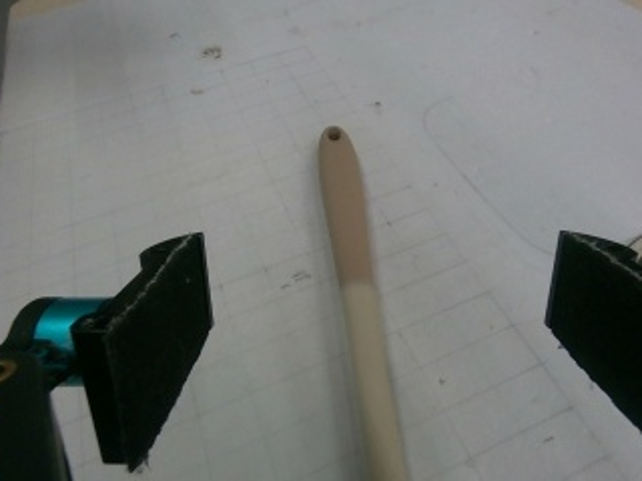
**Question:** Between the spot at (x=386, y=167) and the handle at (x=356, y=241), how far is it? I need it in cm.
**Answer:** 6.5

**Question:** what depth is the handle at (x=356, y=241) at
I need it in cm.
**Answer:** 22.1

**Question:** Give the 3D distance separating the spot at (x=600, y=449) and the spot at (x=217, y=255). I need it in cm.
**Answer:** 19.1

**Question:** Work out which of the spot at (x=263, y=79) and the spot at (x=600, y=449) is closer to the camera.
**Answer:** spot at (x=600, y=449)

**Question:** What's the distance to the spot at (x=386, y=197) from the camera position? I need it in cm.
**Answer:** 24.9

